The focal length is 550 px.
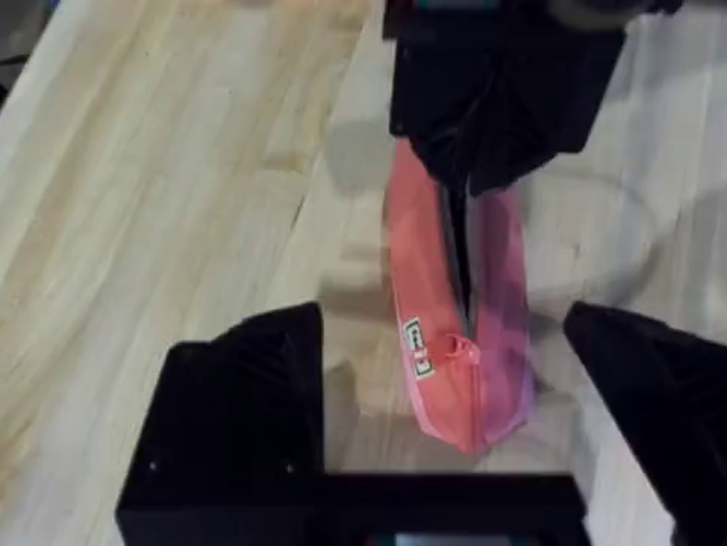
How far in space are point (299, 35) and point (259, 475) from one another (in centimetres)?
47.5

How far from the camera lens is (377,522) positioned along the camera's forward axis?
0.09 m

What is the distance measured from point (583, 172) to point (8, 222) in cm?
48.0

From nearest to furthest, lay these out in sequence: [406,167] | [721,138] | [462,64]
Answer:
[462,64] → [406,167] → [721,138]

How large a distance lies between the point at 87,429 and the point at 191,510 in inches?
14.04

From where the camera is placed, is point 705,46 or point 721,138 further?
point 705,46

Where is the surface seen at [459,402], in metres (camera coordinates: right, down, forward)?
(0.054, 0.074, 0.319)

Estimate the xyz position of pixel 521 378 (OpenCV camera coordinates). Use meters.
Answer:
(0.097, 0.065, 0.349)

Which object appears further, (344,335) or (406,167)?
(344,335)

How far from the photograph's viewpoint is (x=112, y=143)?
479 mm

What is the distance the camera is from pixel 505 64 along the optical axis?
0.23 m

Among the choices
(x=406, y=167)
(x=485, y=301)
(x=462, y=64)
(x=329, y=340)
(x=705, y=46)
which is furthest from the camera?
(x=705, y=46)

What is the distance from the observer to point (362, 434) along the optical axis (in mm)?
381

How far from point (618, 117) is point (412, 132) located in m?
0.26

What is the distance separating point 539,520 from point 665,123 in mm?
434

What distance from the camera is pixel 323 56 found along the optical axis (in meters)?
0.49

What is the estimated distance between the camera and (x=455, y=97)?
244 millimetres

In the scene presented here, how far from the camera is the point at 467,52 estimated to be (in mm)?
226

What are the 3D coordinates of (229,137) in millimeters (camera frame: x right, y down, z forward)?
(-116, -117, 471)

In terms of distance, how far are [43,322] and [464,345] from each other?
1.105 feet

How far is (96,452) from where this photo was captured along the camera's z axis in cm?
39.0

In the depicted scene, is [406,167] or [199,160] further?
[199,160]

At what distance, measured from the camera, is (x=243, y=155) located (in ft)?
1.52
